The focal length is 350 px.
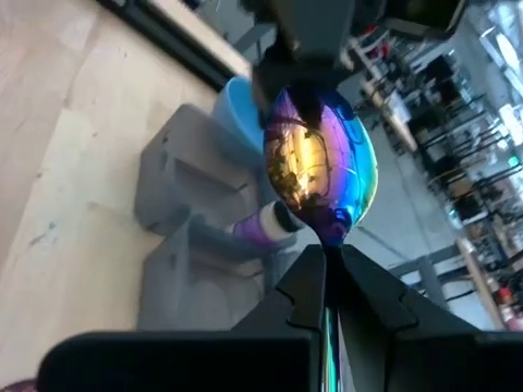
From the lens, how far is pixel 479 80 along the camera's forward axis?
4.916 metres

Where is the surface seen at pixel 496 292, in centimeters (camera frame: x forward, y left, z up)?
(223.6, -159.9, -65.9)

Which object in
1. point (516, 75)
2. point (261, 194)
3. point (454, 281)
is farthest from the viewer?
point (516, 75)

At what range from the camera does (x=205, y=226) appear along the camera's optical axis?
0.372 meters

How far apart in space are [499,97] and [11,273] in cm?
596.8

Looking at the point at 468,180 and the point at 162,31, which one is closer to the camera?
the point at 162,31

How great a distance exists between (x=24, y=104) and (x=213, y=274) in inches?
10.34

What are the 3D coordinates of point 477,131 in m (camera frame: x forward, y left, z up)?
(4.956, -3.234, 0.971)

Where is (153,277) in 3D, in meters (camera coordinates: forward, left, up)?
(0.345, 0.101, -0.079)

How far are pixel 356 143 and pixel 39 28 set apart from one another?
44.3cm

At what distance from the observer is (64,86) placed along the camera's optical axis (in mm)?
402

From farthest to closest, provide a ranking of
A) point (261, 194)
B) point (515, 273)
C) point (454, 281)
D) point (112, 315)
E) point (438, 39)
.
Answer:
point (454, 281) > point (515, 273) > point (261, 194) > point (112, 315) > point (438, 39)

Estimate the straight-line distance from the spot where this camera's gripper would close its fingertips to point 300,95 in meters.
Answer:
0.054

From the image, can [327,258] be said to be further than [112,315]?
No

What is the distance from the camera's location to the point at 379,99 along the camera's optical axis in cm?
251.8

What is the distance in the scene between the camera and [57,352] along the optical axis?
37 millimetres

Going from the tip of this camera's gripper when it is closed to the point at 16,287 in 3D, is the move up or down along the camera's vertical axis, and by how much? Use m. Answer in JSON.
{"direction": "down", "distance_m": 0.051}

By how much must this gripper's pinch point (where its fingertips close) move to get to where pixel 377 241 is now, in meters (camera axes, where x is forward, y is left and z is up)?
(3.232, -1.114, -0.423)

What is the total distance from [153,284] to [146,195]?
0.098 meters

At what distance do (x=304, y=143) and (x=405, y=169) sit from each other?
581.4 cm

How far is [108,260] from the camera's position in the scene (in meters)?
0.349

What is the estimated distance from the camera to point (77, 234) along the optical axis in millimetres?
338

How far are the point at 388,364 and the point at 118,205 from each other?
0.370m

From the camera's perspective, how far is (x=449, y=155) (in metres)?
5.214

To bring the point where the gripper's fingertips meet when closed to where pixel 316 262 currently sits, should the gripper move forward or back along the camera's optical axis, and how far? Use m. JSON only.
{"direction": "back", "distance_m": 0.020}

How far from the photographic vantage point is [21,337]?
272 mm

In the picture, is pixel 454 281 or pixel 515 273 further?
pixel 454 281
